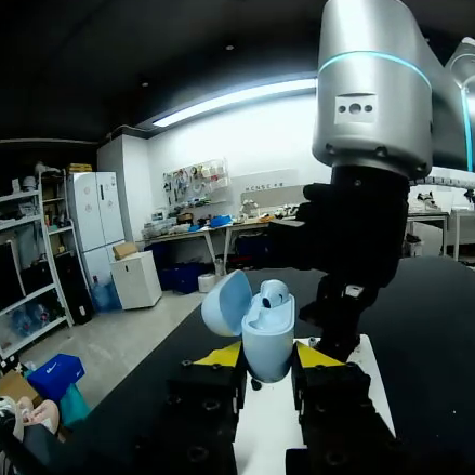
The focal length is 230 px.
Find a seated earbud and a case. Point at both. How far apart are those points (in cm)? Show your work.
Seated earbud: pixel (275, 297), depth ≈ 11.1 cm
Case: pixel (267, 335), depth ≈ 9.2 cm
Difference across the image ≈ 1.4 cm
Depth difference = 11.1 - 9.2 = 1.9 cm
Distance = √(difference across the image² + depth difference²) = √(1.4² + 1.9²) = 2.4 cm
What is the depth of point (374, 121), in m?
0.111
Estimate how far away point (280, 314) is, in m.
0.104
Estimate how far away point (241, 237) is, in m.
2.755
